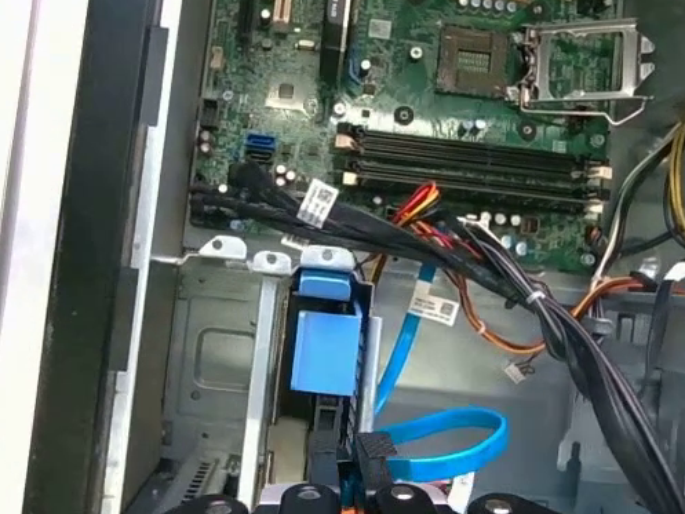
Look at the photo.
relative depth the motherboard at pixel column 465, row 47 wrt the spot at column 124, row 109: 17.1 centimeters.
additional distance the spot at column 523, row 291 beyond the spot at column 676, row 507: 5.0 centimeters.
the spot at column 514, row 440 depth from viewpoint: 34.5 centimeters.
the spot at column 609, row 29 camera distance: 32.0 centimeters.
estimated depth of the spot at column 376, row 139: 31.7 centimeters.
depth at the spot at column 518, row 83: 33.2 centimeters.
